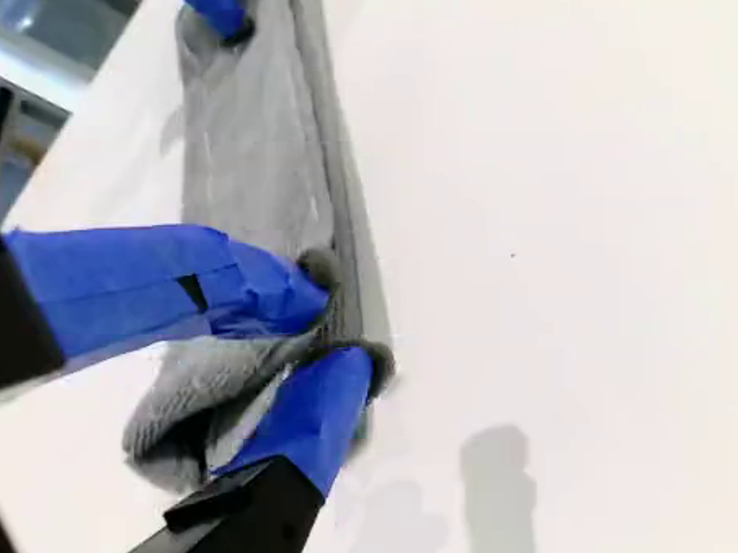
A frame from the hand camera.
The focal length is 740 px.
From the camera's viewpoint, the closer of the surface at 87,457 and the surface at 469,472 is the surface at 469,472.
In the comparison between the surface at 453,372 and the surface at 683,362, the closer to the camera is the surface at 683,362.
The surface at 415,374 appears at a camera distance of 20.4 cm.
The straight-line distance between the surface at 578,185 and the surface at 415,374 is 6.8 cm.
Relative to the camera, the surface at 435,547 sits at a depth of 17.6 cm.
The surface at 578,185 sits 18.3 cm from the camera.
